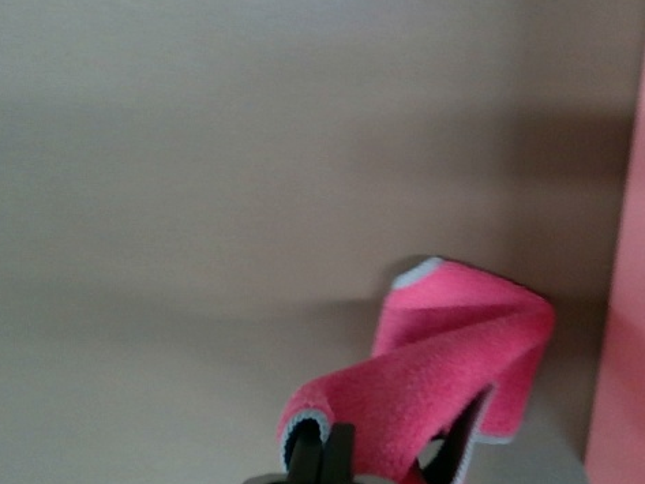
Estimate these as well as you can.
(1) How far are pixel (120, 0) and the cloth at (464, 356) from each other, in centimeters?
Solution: 20.8cm.
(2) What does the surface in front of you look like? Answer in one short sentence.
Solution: It is a plain, smooth, greyish-beige surface with soft shadows on it.
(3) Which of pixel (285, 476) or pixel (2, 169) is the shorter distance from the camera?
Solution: Pixel (285, 476).
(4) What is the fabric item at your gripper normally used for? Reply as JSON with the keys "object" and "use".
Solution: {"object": "cloth", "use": "wiping and cleaning surfaces"}
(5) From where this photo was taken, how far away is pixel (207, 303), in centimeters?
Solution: 28.7cm.
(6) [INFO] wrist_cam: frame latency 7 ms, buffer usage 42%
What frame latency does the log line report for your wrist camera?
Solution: 7 ms
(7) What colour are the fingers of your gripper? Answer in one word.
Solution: Black
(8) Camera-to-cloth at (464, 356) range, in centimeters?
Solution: 19.7cm.
